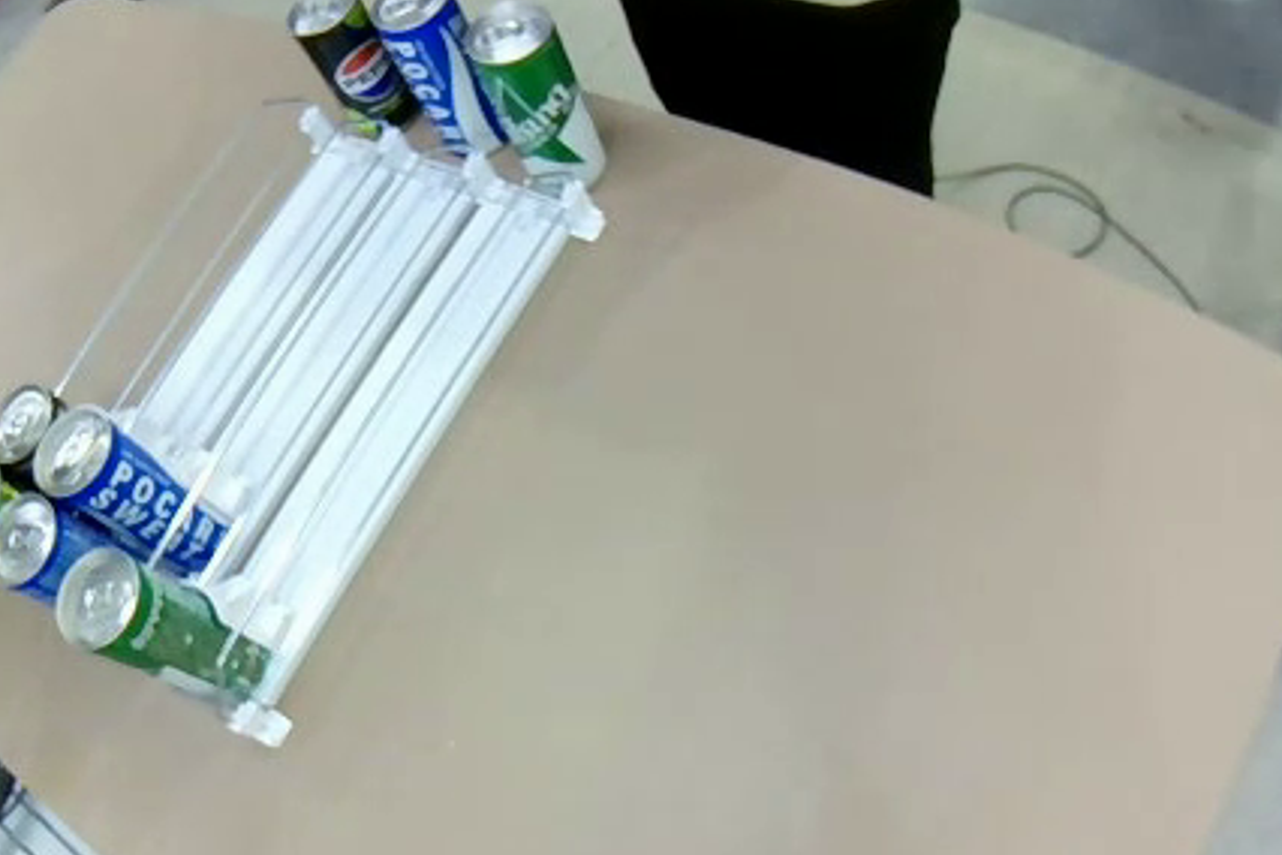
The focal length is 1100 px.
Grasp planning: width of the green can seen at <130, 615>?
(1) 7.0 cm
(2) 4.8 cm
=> (2) 4.8 cm
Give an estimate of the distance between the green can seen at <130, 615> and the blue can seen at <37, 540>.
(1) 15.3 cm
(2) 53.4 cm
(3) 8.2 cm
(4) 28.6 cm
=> (3) 8.2 cm
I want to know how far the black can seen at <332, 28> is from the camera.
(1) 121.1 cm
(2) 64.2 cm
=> (2) 64.2 cm
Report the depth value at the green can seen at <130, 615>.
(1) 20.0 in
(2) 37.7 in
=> (1) 20.0 in
